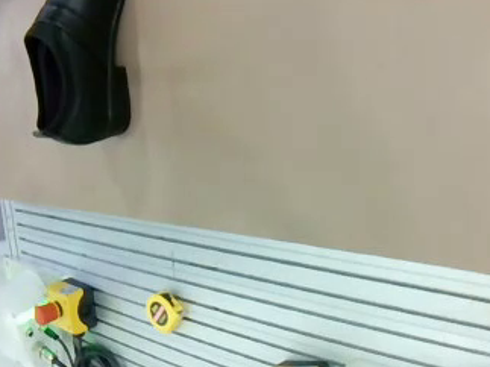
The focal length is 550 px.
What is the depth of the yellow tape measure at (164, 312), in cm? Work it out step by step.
Physical size ~ 6.1 cm
Edges: (164, 293), (164, 332)
Size in the image = 332 - 293 = 39 px
Distance = focal length * physical size / size in the image = 550 * 6.1 / 39 = 86.0 cm
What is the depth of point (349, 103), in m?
0.424
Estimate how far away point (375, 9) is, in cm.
38.6
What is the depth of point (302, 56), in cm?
43.7
